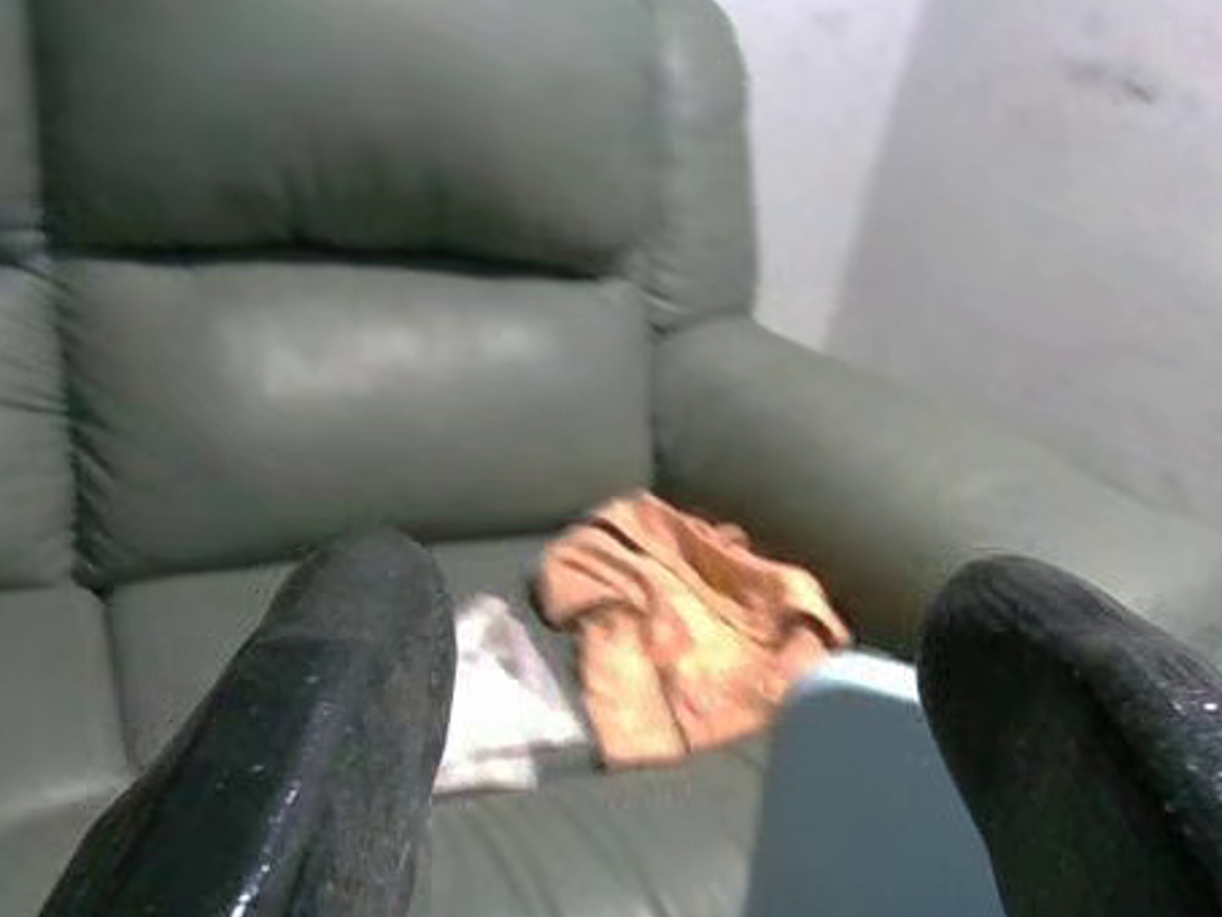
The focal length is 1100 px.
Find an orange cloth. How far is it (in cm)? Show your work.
Pixel: (686, 629)
Edges: (578, 659), (800, 568)
Size in the image = sqrt((800 - 578)**2 + (659 - 568)**2) = 240 px
Actual size ~ 20.0 cm
Distance = focal length * actual size / size in the image = 1100 * 20.0 / 240 = 91.7 cm
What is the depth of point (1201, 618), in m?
0.816
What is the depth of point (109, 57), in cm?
84.0
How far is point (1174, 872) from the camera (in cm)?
6.3
